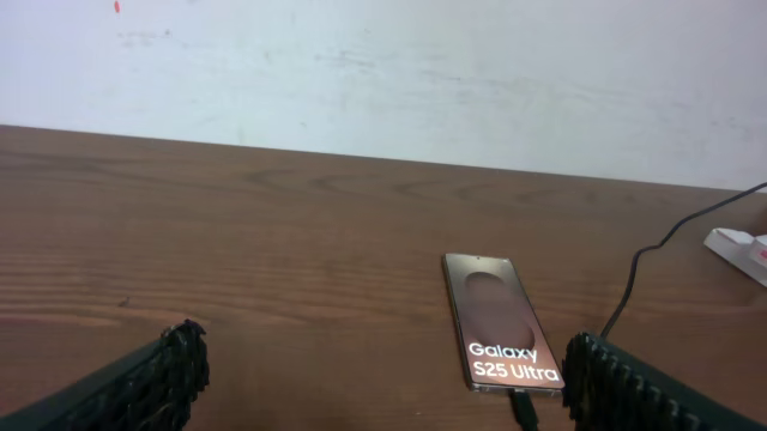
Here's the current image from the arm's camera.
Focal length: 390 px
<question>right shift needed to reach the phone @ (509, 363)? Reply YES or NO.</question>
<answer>YES</answer>
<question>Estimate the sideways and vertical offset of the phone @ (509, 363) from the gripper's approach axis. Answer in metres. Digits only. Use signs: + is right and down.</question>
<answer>(0.097, 0.164)</answer>
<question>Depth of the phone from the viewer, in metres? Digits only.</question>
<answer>0.302</answer>
